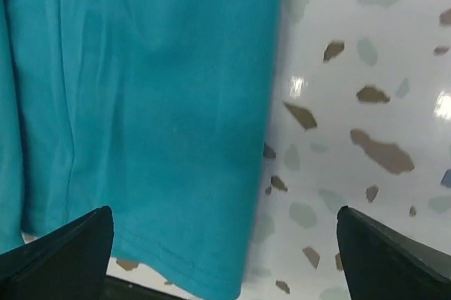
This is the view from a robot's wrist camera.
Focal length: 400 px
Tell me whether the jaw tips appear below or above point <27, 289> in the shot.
In the shot, the jaw tips are above point <27, 289>.
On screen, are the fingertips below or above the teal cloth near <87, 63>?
In the picture, the fingertips are below the teal cloth near <87, 63>.
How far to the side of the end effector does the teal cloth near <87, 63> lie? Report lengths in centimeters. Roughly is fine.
Just about 7 cm to the left.
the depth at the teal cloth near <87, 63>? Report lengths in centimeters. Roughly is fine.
20 cm or so.
